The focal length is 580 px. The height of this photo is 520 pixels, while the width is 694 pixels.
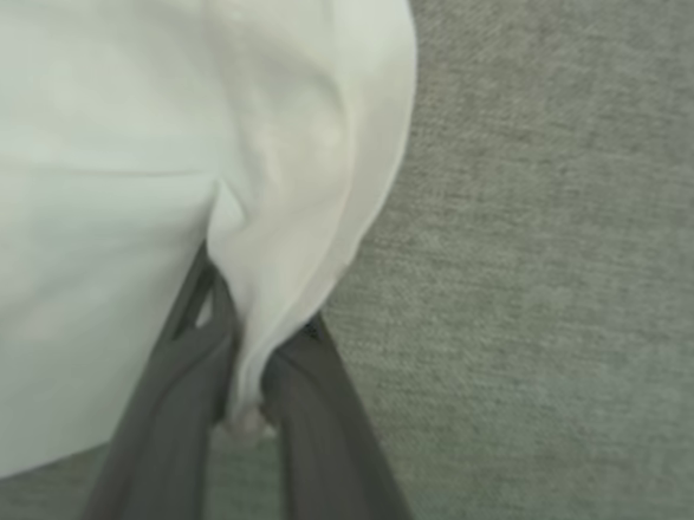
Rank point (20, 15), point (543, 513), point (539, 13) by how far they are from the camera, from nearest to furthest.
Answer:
point (20, 15) → point (539, 13) → point (543, 513)

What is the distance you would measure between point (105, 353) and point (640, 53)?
0.100 meters

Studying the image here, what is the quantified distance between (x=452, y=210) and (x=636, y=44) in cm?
4.1

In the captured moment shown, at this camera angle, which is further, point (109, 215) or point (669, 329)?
point (669, 329)

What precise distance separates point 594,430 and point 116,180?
9.3 cm

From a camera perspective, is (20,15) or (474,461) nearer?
(20,15)

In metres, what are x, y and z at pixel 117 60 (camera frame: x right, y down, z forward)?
(-0.034, -0.030, 0.080)

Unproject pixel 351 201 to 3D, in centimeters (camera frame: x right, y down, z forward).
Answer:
(0.1, -0.9, 9.2)

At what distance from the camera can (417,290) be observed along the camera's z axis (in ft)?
0.325

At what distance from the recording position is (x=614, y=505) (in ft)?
0.393

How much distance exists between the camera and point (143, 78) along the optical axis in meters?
0.082

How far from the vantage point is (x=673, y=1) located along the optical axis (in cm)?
10.2

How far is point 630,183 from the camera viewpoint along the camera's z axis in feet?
0.349

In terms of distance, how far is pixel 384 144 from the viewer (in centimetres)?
9.2

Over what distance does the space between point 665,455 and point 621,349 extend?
23 mm

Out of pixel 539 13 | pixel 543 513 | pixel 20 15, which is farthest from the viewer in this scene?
pixel 543 513

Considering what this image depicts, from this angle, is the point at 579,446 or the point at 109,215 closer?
the point at 109,215

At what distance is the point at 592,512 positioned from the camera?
4.68 inches

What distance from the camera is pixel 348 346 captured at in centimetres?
9.8

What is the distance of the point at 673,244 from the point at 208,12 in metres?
0.087

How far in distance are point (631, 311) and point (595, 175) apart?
25 millimetres

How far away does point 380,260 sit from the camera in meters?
0.096

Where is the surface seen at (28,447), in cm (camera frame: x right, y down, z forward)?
(-5.4, 3.3, 9.3)
